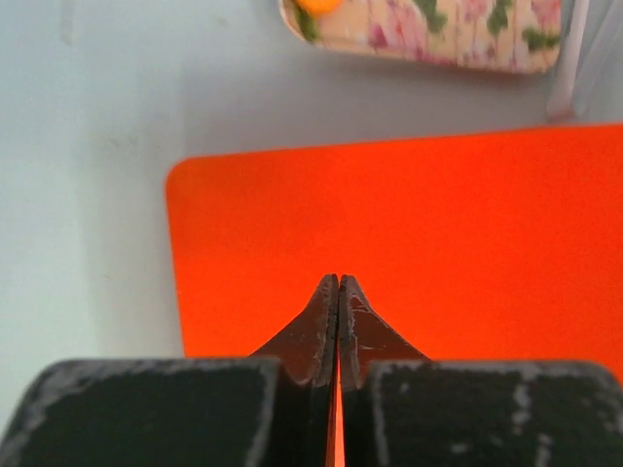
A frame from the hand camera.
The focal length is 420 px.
**What's the range from the camera to point 137,80? (Unit: cm)**
Approximately 25.0 centimeters.

**Which of these is closer to the viewer: point 413,50 or point 421,330?**
I'd say point 421,330.

**distance from camera to point 402,37? (Unit: cm)**
Estimated at 28.3 centimeters.

